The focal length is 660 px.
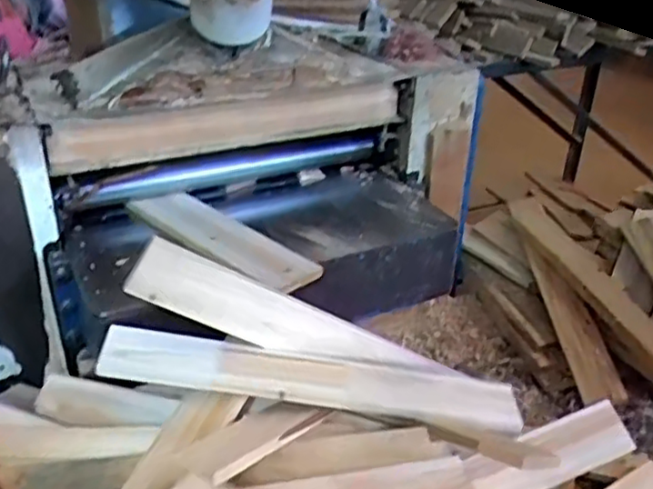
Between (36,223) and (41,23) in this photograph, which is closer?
(36,223)

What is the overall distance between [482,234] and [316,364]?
0.607 meters

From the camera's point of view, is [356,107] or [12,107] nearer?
[12,107]

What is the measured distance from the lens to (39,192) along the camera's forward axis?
82.8 cm

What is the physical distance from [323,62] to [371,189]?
8.44 inches

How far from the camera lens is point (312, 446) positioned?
72.7 cm

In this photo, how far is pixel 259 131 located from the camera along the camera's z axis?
970mm

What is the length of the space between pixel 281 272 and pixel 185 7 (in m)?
0.418

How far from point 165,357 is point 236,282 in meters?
0.117

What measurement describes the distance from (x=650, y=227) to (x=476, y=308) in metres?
0.327

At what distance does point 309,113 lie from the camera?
3.279 ft

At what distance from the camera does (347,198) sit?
1.045 m

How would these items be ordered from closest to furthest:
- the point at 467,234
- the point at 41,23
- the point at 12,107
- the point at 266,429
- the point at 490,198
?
the point at 266,429 < the point at 12,107 < the point at 467,234 < the point at 41,23 < the point at 490,198

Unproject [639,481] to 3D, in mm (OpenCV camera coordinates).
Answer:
(394, 298, 831)

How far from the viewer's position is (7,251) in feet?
2.764

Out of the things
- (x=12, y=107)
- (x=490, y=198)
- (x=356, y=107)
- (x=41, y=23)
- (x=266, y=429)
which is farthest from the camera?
(x=490, y=198)

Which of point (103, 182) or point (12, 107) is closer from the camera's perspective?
point (12, 107)

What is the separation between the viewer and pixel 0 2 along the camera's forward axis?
4.170 ft

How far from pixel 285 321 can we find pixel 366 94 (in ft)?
1.428

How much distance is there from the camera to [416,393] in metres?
0.798

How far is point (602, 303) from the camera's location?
104.2cm

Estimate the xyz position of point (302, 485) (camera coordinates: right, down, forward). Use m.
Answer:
(-0.024, 0.237, 0.648)

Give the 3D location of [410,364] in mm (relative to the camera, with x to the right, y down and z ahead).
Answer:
(106, 152, 831)
